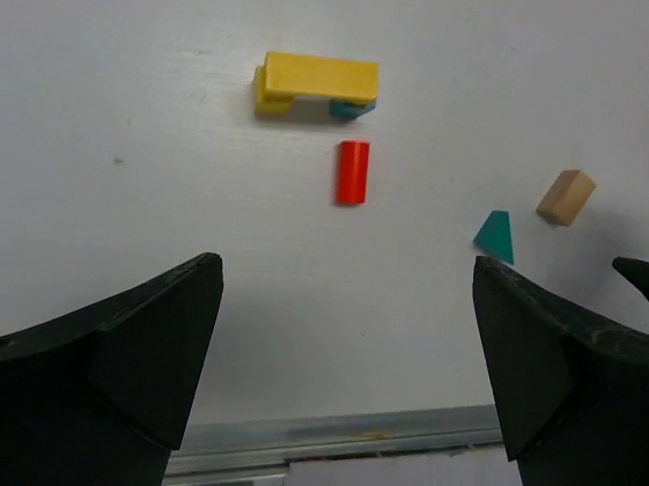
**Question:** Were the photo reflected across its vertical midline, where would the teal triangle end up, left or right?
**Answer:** left

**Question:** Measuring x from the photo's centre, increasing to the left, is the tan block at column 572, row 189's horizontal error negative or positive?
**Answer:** negative

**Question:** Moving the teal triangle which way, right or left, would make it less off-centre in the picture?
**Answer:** left

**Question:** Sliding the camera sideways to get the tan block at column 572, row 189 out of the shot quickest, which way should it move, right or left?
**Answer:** left

